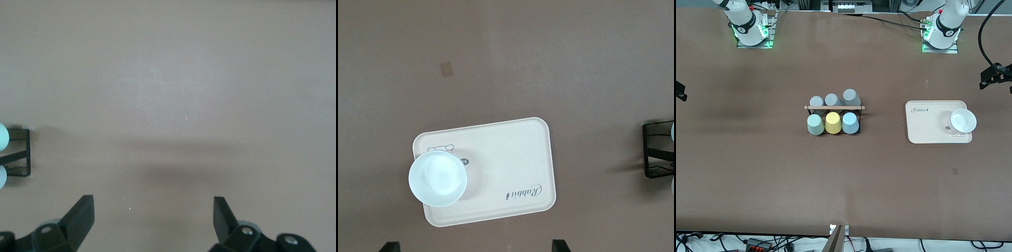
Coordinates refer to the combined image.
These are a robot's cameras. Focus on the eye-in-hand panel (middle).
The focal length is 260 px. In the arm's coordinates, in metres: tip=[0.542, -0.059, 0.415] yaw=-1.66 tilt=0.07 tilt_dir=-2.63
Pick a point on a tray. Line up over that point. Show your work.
Tray: pixel (504, 158)
Spot straight below the gripper: (481, 149)
Gap right in the picture ≈ 0.052 m
Gap up in the picture ≈ -0.024 m
Picture right, in the arm's axes = (cos(yaw), sin(yaw)) = (cos(-1.66), sin(-1.66)) = (-0.089, -0.996)
Picture up, in the arm's axes = (-sin(yaw), cos(yaw)) = (0.996, -0.089)
Move = gap right × picture right + gap up × picture up = 0.052 × (-0.089, -0.996) + (-0.024) × (0.996, -0.089) = (-0.029, -0.050) m
Target = tip + move = (0.542, -0.059) + (-0.029, -0.050) = (0.513, -0.109) m
Length of the move = √((-0.029)² + (-0.050)²) = 0.058 m
Lined up before moving (within 0.02 m)? 0.058 ≥ 0.02, so no
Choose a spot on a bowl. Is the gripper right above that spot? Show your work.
Bowl: pixel (437, 179)
Spot straight below the gripper: (481, 149)
Gap right in the picture ≈ -0.101 m
Gap up in the picture ≈ -0.062 m
Picture right, in the arm's axes = (cos(yaw), sin(yaw)) = (cos(-1.66), sin(-1.66)) = (-0.089, -0.996)
Picture up, in the arm's axes = (-sin(yaw), cos(yaw)) = (0.996, -0.089)
Move = gap right × picture right + gap up × picture up = -0.101 × (-0.089, -0.996) + (-0.062) × (0.996, -0.089) = (-0.053, 0.106) m
Target = tip + move = (0.542, -0.059) + (-0.053, 0.106) = (0.489, 0.047) m
Length of the move = √((-0.053)² + 0.106²) = 0.119 m
Lined up (within 0.02 m)? 0.119 ≥ 0.02, so no
